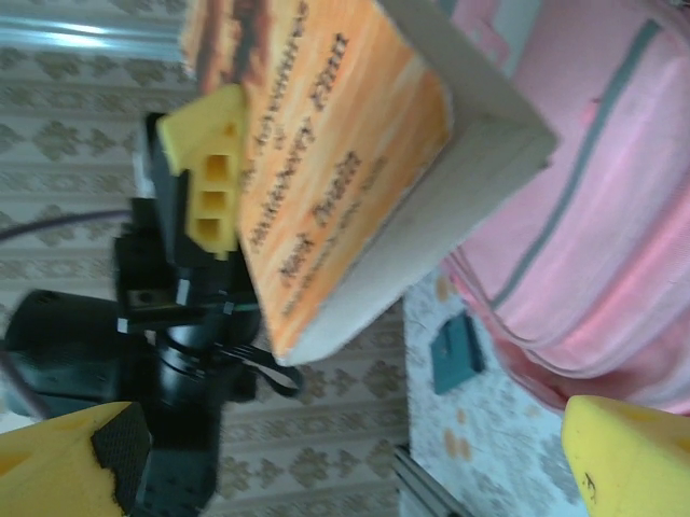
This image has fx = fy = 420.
In this image, the depth of point (523, 215) is roughly 30.1 centimeters.
The distance between the lens and point (198, 220) is 16.2 centimeters.
The estimated depth of point (384, 235) from the camera is 9.3 centimeters.
The straight-line distance between point (411, 241) and point (401, 430) is 74.2 centimeters.
